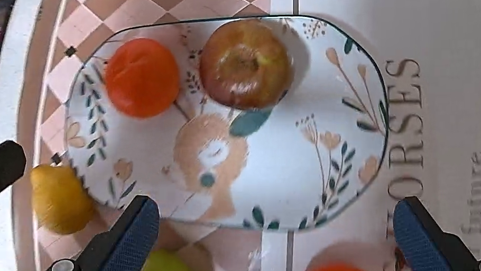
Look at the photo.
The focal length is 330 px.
[request] How wide does the hand have to open to take the brownish apple (m)? Digits only.
[reply] 0.060
[request] Compare the depth of the plate and the brownish apple; which is closer to the camera?
[reply] brownish apple
